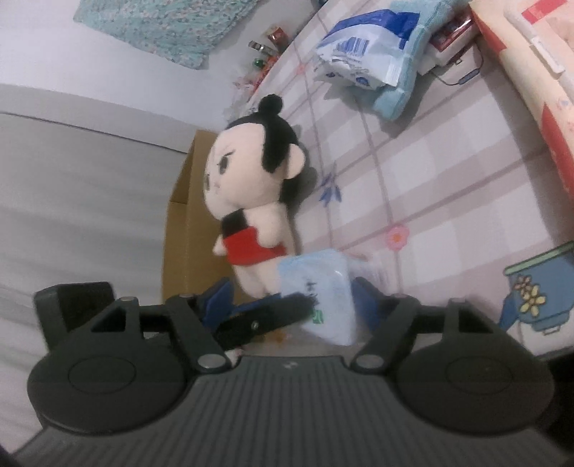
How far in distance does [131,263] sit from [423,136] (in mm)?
1440

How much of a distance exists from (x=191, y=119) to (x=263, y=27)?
78.5cm

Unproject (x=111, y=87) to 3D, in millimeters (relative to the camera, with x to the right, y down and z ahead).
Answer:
(-1079, -804, 1202)

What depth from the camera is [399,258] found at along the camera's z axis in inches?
8.10

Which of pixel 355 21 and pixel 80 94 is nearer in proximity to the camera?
pixel 355 21

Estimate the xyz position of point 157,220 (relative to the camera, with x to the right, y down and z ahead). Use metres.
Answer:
(-0.757, -0.006, 1.400)

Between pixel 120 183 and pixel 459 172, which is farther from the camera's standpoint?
pixel 120 183

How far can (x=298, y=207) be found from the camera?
343 mm

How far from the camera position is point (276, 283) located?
286 millimetres

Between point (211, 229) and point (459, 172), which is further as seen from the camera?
point (211, 229)

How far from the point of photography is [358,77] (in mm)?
215

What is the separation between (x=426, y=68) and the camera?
0.185 metres

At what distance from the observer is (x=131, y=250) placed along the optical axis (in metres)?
1.257

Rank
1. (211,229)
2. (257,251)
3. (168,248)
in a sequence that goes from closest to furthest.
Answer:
(257,251)
(211,229)
(168,248)

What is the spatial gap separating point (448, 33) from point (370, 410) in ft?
0.827

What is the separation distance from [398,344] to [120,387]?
2.74 inches

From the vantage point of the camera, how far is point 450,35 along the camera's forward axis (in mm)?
155

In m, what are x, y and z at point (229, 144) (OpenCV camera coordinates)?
(-0.071, -0.089, 0.298)

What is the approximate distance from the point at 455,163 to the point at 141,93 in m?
1.708

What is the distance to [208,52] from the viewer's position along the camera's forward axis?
155.3 centimetres

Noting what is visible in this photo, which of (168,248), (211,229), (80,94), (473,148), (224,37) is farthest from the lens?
(224,37)

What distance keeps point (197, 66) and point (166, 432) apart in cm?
205.9

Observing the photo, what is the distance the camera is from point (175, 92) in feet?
4.834
